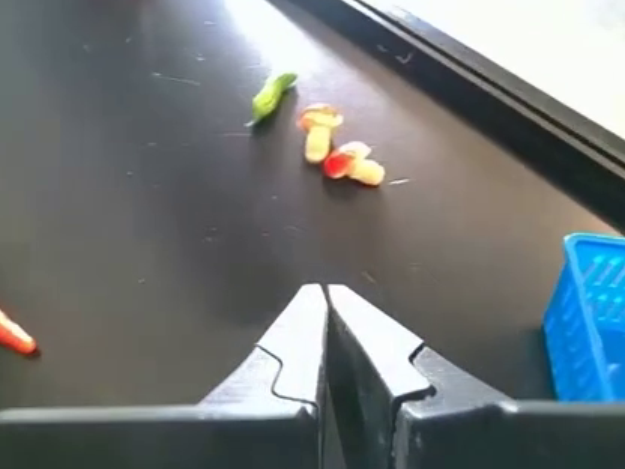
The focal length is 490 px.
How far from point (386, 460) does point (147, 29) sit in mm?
404

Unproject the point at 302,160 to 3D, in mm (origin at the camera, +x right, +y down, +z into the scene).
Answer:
(-7, -48, 312)

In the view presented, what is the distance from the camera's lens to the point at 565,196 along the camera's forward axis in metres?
0.314

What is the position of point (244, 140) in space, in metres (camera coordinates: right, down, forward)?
(-0.045, -0.062, 0.318)

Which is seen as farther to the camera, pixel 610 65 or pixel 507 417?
pixel 610 65

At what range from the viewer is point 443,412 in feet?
0.178

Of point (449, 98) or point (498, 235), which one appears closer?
point (498, 235)

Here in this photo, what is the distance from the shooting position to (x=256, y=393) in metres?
0.061

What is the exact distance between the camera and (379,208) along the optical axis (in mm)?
294

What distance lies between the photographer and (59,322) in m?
0.232

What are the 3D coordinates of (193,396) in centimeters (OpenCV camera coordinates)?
(-5.4, 7.3, 21.9)

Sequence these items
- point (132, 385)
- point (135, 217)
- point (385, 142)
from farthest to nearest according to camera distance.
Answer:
point (385, 142) → point (135, 217) → point (132, 385)

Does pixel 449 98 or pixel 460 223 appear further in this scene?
pixel 449 98

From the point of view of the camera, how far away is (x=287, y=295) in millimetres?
253

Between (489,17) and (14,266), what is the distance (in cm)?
234.3

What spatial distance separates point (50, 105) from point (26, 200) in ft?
0.281

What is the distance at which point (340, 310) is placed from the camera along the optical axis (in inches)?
3.55

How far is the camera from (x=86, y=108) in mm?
324

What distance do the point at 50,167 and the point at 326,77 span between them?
204mm

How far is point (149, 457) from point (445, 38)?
1.295 ft

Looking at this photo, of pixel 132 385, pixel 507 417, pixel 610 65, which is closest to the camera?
pixel 507 417

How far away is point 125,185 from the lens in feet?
0.940
